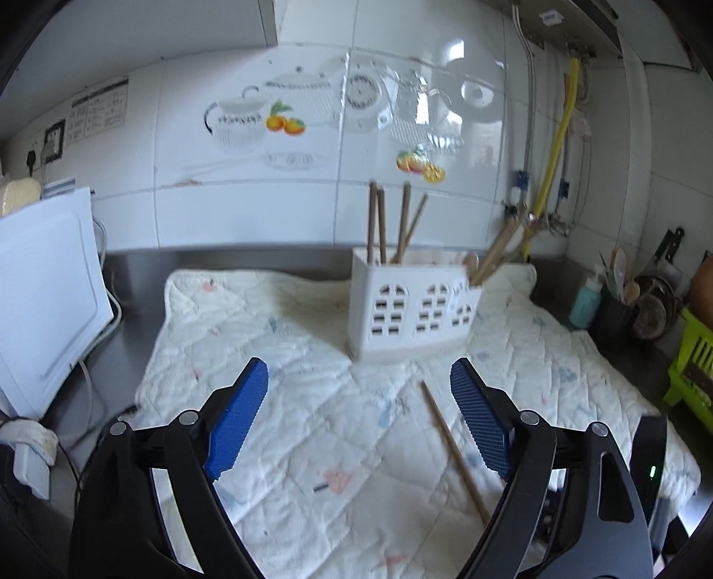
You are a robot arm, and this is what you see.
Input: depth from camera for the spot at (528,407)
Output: 28.9 cm.
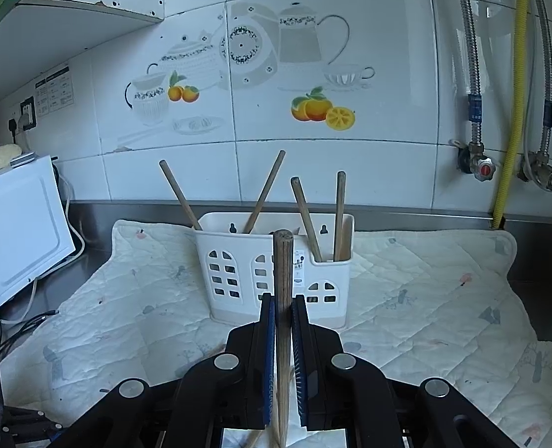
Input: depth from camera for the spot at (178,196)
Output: 32.9 cm.
